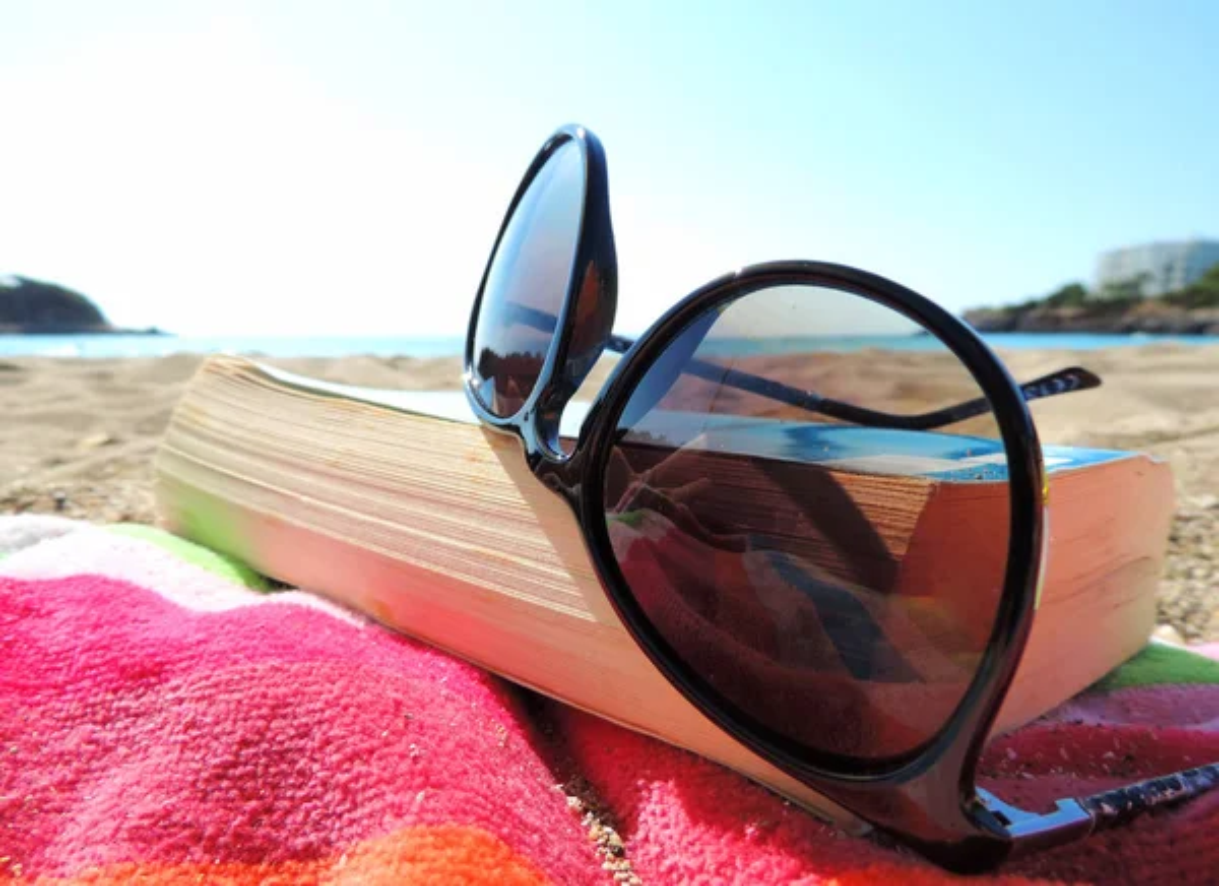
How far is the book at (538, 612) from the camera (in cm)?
12.3
